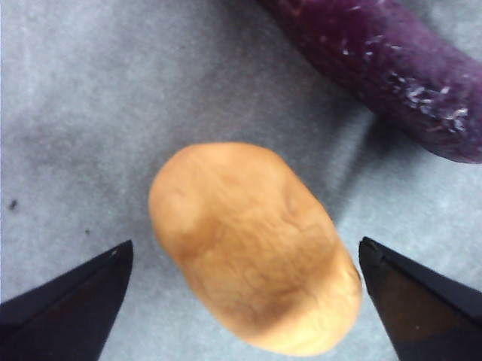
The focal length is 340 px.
is the tan potato less than 90 mm across
(A) Yes
(B) No
A
Is the tan potato down or up from the eggplant as it appears in the image?
(A) down
(B) up
A
The eggplant is where the tan potato has to end up. Which way does it move, left or right?
(A) left
(B) right
B
